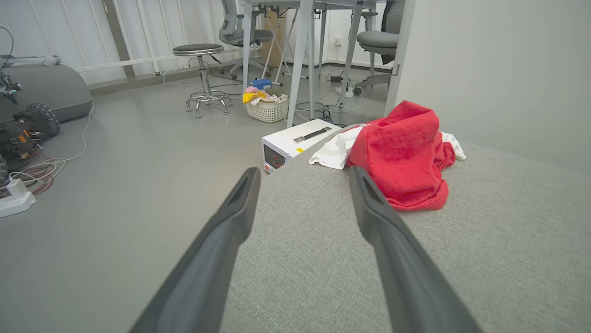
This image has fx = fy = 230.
Where in the image do you see the floor, and how far from the camera (in mm)?

[138, 162], 1173 millimeters

